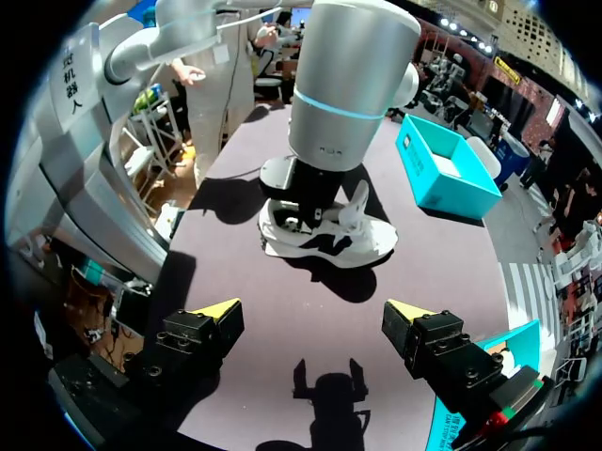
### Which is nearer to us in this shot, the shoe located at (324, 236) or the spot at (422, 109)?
the shoe located at (324, 236)

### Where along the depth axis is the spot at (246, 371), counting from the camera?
The spot at (246, 371) sits about 27.9 centimetres away.

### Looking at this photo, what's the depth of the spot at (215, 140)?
Maybe 91.1 centimetres.

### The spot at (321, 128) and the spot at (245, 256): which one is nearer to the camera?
The spot at (321, 128), by the look of it.

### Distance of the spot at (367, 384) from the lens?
It's about 28.1 centimetres away.

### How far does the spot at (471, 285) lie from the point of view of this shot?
About 40.6 centimetres.

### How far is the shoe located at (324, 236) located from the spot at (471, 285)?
I'd say 44.1 centimetres.

